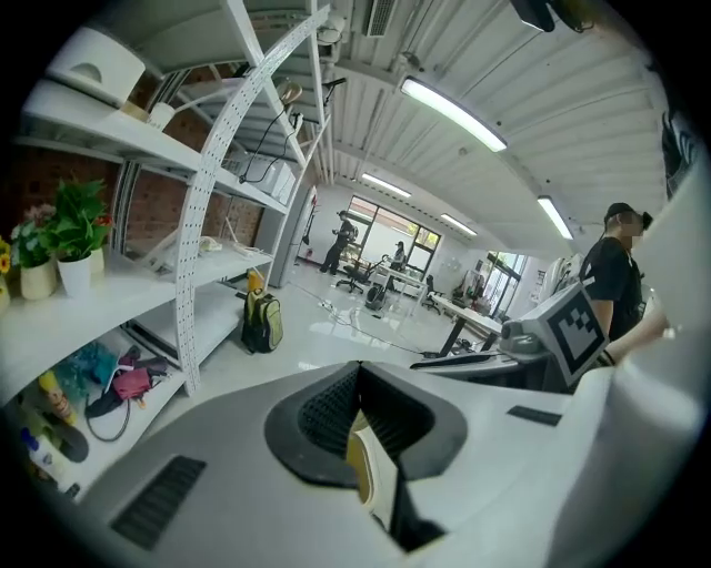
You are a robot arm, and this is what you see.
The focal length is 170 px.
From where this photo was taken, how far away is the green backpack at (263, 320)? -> about 105 cm
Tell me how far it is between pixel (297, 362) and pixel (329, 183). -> about 450 cm
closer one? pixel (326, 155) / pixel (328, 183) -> pixel (326, 155)
